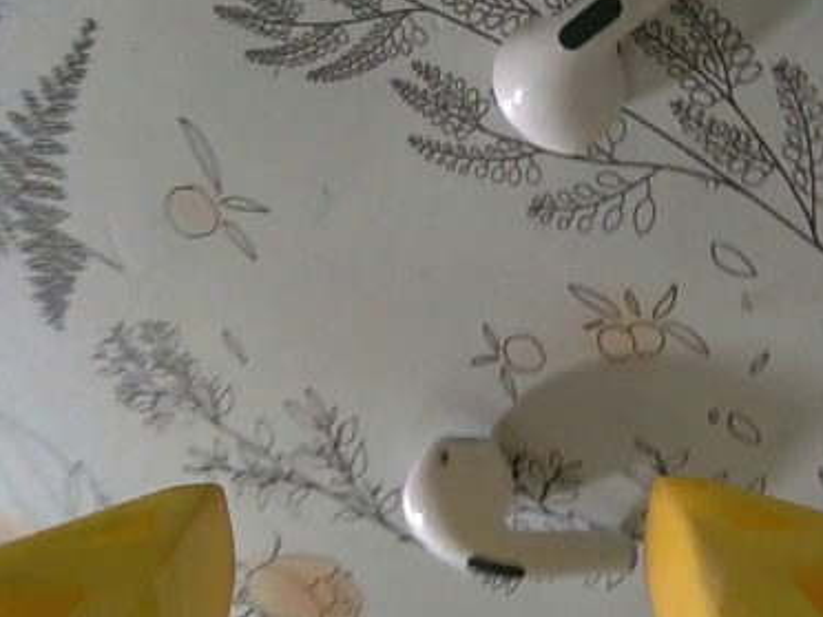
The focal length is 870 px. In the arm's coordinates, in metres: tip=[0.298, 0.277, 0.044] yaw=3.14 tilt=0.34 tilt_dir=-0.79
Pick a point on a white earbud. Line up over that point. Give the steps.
White earbud: at (459, 487)
Spot straight below the gripper: (489, 400)
Offset right in the picture ≈ -0.002 m
Offset up in the picture ≈ -0.009 m
Picture right, in the arm's axes = (cos(yaw), sin(yaw)) = (cos(3.14), sin(3.14)) = (-1.000, 0.002)
Picture up, in the arm's axes = (-sin(yaw), cos(yaw)) = (-0.002, -1.000)
Move = offset right * picture right + offset up * picture up = -0.002 * (-1.000, 0.002) + (-0.009) * (-0.002, -1.000) = (0.002, 0.009) m
Goal = tip + move = (0.298, 0.277) + (0.002, 0.009) = (0.300, 0.286) m
Distance to move = sqrt(0.002^2 + 0.009^2) = 0.009 m
Already lined up (within 0.02 m)? 0.009 < 0.02, so yes
